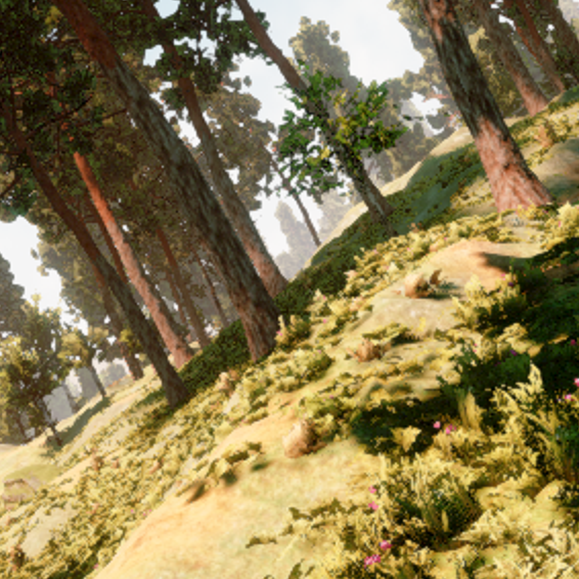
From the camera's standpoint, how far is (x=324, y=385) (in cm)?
677

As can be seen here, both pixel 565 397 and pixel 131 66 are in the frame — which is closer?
pixel 565 397

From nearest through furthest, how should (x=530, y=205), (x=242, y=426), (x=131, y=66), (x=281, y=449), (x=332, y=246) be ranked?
(x=281, y=449) → (x=242, y=426) → (x=530, y=205) → (x=332, y=246) → (x=131, y=66)

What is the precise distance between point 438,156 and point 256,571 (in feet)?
124

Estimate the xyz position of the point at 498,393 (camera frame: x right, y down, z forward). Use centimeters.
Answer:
(147, 77, 502)

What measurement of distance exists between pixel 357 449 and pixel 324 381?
1.60 m

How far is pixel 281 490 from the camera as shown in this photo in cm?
506

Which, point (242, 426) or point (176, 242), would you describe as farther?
point (176, 242)

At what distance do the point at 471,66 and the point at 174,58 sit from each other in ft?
73.8

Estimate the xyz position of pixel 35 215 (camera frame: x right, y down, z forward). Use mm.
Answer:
(-17803, -5091, 43569)

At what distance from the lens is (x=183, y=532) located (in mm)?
4781

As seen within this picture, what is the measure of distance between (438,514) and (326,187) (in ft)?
52.2

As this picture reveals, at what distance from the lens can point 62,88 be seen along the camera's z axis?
2591 cm

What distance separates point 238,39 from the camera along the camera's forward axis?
123ft

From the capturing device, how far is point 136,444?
20464mm

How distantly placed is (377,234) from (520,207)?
1452 centimetres

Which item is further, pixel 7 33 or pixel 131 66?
pixel 131 66

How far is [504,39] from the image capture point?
40152 millimetres

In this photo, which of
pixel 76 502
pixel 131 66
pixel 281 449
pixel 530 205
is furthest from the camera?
pixel 131 66

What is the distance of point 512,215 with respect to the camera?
46.3ft

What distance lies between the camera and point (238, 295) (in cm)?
2044

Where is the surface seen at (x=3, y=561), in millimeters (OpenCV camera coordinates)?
(-8191, 7755, 17430)

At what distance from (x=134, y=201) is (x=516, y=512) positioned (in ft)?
161
